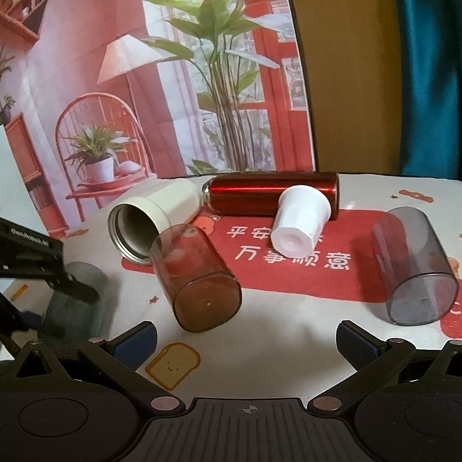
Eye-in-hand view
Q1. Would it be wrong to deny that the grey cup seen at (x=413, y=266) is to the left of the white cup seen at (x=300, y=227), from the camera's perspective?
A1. no

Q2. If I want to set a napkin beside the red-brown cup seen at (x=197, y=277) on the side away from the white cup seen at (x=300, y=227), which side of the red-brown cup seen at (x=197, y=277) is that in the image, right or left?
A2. left

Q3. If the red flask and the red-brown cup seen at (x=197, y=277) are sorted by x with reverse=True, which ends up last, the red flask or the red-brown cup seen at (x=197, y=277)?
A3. the red-brown cup

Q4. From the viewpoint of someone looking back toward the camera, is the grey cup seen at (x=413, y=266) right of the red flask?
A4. no

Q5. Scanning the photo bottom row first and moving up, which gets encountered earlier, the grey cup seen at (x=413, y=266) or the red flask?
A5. the grey cup

